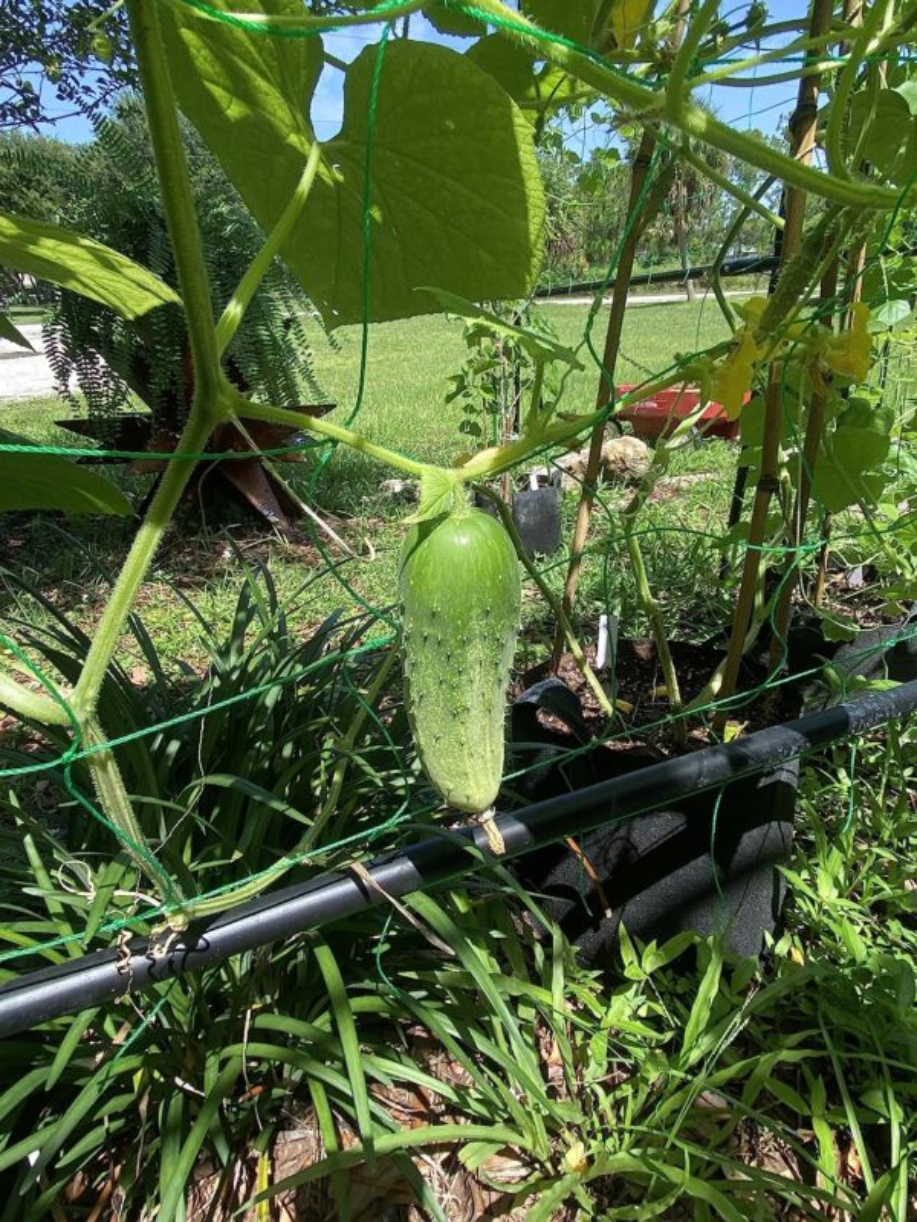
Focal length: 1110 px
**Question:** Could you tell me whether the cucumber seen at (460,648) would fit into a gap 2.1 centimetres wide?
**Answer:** nope

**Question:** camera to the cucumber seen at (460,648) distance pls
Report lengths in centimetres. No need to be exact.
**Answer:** 44

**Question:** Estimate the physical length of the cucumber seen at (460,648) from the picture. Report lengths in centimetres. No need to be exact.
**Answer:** 12

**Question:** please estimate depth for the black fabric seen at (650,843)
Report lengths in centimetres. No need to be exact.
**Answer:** 70

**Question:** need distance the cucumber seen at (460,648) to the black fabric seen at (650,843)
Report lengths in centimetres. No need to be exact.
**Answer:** 31

